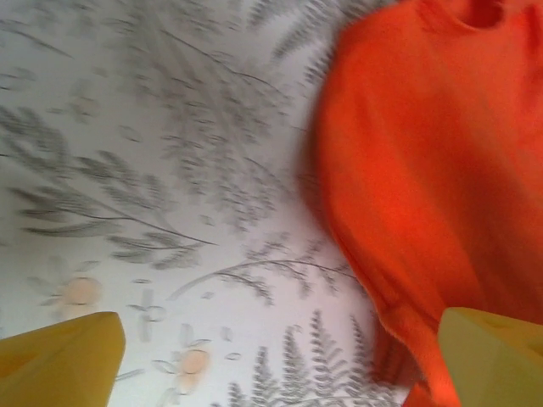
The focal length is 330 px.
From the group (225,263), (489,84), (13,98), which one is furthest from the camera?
(489,84)

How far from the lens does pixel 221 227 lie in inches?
5.92

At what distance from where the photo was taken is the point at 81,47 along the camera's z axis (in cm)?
11.7

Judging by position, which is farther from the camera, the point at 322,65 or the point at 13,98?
the point at 322,65

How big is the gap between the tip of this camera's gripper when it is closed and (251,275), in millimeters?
68

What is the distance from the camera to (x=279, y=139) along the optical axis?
0.166 metres

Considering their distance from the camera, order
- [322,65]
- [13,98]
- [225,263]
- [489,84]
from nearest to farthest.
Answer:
[13,98], [225,263], [322,65], [489,84]

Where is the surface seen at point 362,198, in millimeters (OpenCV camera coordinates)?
(50, -3, 187)

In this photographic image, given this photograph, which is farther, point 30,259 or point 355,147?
point 355,147

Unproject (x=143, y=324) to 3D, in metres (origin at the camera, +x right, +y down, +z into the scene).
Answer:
(-0.053, 0.049, 0.133)

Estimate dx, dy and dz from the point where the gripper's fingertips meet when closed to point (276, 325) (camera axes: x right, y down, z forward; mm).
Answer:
(-1, 28, 76)

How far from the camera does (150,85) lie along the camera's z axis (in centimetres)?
13.1

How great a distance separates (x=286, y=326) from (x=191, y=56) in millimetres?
138

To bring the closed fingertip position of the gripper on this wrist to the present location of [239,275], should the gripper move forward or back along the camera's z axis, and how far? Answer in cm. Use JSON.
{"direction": "forward", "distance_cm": 6.3}

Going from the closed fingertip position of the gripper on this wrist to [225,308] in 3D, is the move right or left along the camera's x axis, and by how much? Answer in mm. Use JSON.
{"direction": "left", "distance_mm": 25}

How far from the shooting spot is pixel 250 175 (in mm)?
158

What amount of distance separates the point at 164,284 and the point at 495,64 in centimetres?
29.1

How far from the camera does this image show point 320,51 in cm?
17.8

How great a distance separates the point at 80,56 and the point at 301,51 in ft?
0.338

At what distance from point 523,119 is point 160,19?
304mm

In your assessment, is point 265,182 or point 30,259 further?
point 265,182

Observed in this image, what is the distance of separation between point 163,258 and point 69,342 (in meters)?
0.063

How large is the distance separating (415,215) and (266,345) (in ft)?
0.402

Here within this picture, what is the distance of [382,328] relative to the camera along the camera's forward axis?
218mm

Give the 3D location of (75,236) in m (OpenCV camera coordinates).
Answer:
(-0.072, 0.012, 0.118)

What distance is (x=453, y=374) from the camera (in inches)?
3.51

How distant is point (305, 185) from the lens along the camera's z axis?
176 mm
